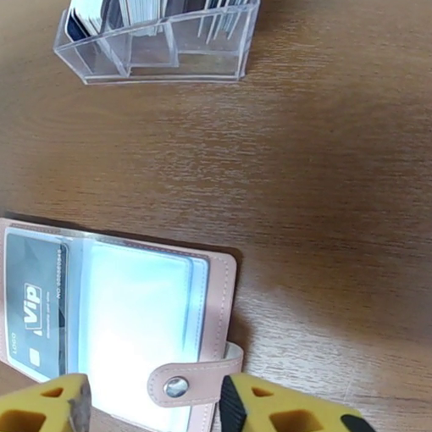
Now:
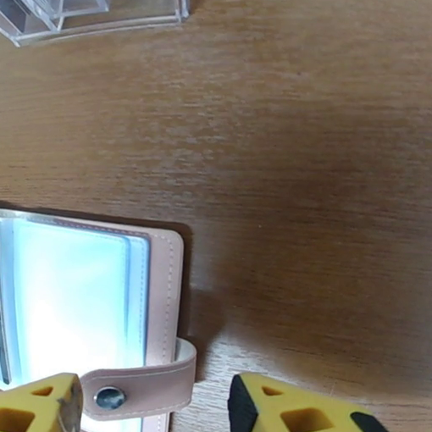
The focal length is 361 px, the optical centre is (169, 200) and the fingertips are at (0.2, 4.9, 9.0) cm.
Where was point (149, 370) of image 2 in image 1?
[207, 365]
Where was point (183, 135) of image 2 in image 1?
[238, 177]
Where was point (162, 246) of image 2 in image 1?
[219, 267]
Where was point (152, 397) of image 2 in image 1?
[208, 387]
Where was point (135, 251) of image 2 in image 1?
[197, 269]
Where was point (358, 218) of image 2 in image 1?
[373, 247]
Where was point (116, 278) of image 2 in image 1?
[178, 291]
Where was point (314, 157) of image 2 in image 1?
[341, 198]
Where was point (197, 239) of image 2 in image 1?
[247, 261]
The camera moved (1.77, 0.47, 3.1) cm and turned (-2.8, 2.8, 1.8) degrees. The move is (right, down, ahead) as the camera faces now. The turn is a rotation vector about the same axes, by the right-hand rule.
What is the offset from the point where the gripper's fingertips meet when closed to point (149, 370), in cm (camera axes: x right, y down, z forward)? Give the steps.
Match in image 1: (207, 365)
Lens distortion: too large to triangulate
Estimated depth: about 10.5 cm
Right of the camera: about -0.6 cm
Down from the camera: about 5.4 cm
Offset = (right, down, depth) - fingertips = (-0.6, 5.4, 10.5) - (0.2, 4.9, 9.0) = (-0.8, 0.5, 1.5) cm
Between the fingers? maybe
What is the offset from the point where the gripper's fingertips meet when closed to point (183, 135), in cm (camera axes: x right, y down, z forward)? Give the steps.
Match in image 1: (238, 177)
Lens distortion: small
Without the rotation = (238, 177) rotated by (2.8, -2.8, -1.8) degrees = (219, 158)
Parallax in x = 219 - 183 = 36 px
Pixels from centre = 219 - 169 = 50 px
Depth = (focal length * move right - pixels from centre * move ahead) / parallax = (361 * 1.77 - 50 * 3.1) / 36 = (638.97 - 155) / 36 = 483.97 / 36 = 13.4 cm
Right of the camera = (x - centre x) * depth / focal length = (183 - 169) * 13.4 / 361 = 0.5 cm
Down from the camera = (y - centre y) * depth / focal length = (135 - 200) * 13.4 / 361 = -2.4 cm
Offset = (right, down, depth) - fingertips = (0.5, -2.4, 13.4) - (0.2, 4.9, 9.0) = (0.3, -7.3, 4.4) cm
Between the fingers? no
